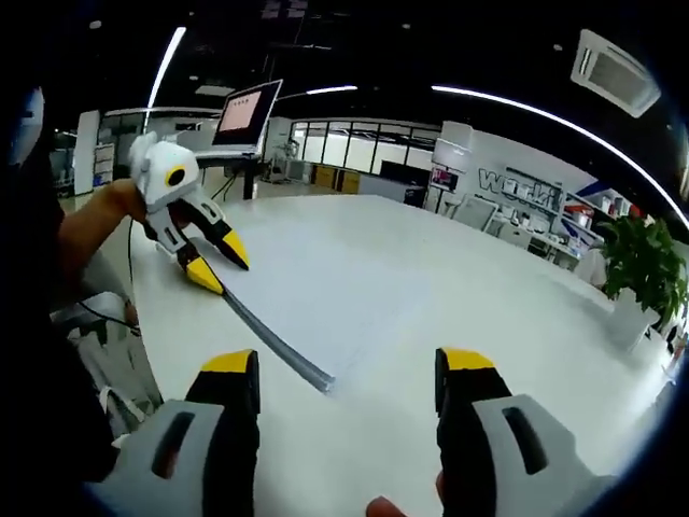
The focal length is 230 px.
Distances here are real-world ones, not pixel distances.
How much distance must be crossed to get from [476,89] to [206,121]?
22.727ft

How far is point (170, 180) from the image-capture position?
6.90 inches

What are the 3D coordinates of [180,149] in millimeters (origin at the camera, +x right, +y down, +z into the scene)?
(-179, -115, 177)

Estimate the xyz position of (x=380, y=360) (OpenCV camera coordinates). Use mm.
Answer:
(31, 94, 187)

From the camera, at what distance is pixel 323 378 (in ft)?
0.475

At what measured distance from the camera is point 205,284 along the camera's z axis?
0.689 feet

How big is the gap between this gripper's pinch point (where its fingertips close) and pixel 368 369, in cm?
6.3

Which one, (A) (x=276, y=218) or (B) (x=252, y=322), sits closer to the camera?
(B) (x=252, y=322)

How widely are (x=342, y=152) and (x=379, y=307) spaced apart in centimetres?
613.2

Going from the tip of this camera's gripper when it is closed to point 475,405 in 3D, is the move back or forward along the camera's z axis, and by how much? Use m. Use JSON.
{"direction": "back", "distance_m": 0.070}

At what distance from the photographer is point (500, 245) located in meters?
0.806

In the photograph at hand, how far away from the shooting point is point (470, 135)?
4.081m

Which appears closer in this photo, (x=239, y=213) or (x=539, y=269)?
(x=239, y=213)

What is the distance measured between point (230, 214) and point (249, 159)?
0.188 metres

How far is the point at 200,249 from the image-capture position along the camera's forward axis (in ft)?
0.920

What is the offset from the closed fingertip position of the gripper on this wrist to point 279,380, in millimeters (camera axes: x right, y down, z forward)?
(-61, 39, 20)

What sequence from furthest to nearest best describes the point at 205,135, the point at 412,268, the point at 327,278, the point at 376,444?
the point at 205,135 → the point at 412,268 → the point at 327,278 → the point at 376,444

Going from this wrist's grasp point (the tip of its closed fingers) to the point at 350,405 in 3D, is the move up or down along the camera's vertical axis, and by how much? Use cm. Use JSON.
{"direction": "down", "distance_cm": 5.4}

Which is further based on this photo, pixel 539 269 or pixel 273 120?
pixel 273 120

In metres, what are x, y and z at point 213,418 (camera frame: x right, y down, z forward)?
(-0.040, 0.049, 0.046)

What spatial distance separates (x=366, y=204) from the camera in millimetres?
919

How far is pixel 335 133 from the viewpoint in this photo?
5.543m

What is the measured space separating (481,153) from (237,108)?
5.215 metres

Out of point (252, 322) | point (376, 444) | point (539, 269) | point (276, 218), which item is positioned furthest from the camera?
point (539, 269)

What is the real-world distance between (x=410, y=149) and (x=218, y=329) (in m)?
6.081

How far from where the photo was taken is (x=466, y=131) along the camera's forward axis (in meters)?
4.115

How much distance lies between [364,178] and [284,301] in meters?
5.211
